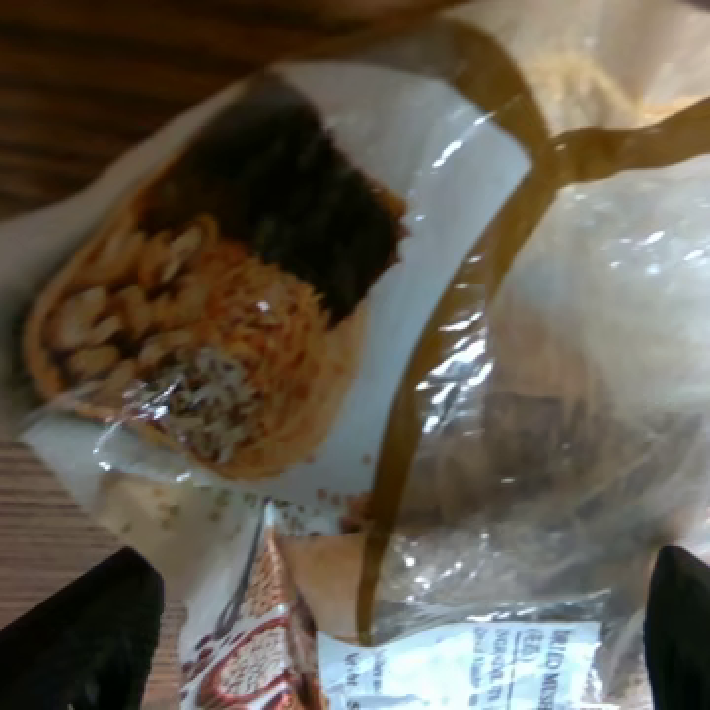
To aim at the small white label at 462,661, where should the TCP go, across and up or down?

right: 0.010m, down: 0.003m

